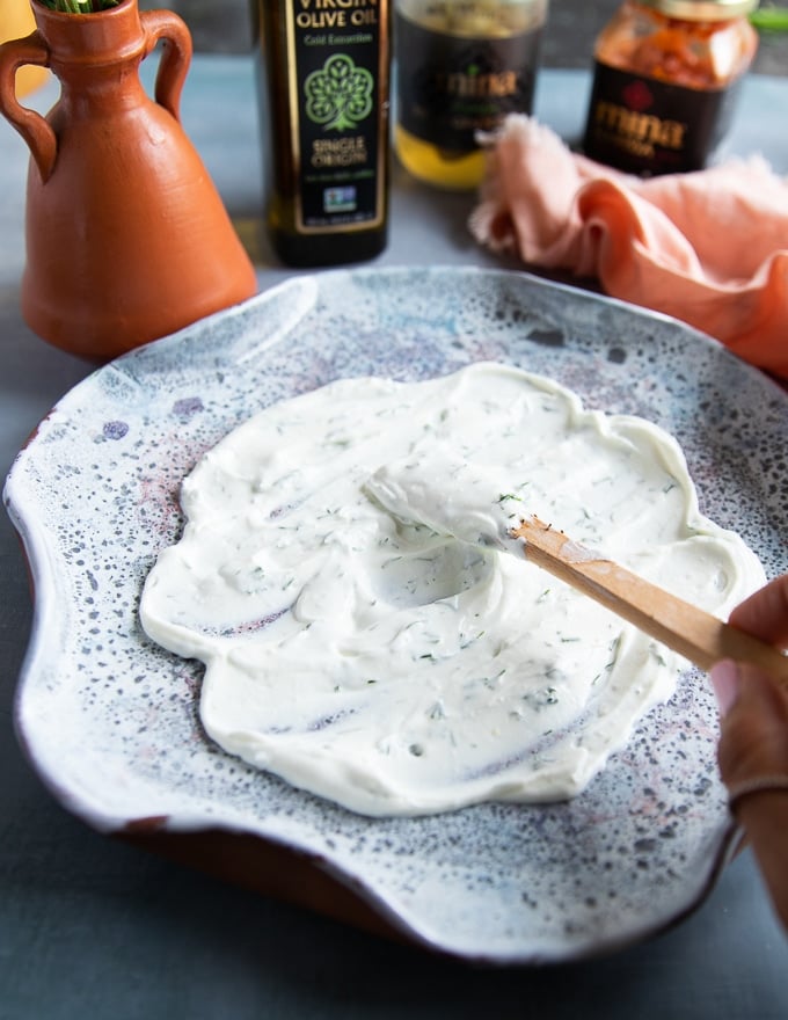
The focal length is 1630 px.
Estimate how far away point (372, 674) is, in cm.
60.1
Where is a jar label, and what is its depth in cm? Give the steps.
Position in the image: (654, 123)
Edge pixels: (588, 118), (728, 128)
Size in the image = √((728 - 588)² + (128 - 118)²) = 140 px
Real size ≈ 7.3 cm
Distance from the camera = focal length · real size / size in the image = 1630 · 7.3 / 140 = 85.0 cm
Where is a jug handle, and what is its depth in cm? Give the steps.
Position in the image: (169, 56)
Edge pixels: (162, 11), (179, 122)
Size in the image = √((179 - 162)² + (122 - 11)²) = 112 px
Real size ≈ 4.9 cm
Distance from the camera = focal length · real size / size in the image = 1630 · 4.9 / 112 = 71.3 cm
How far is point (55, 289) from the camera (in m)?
0.711
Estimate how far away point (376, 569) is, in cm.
64.4
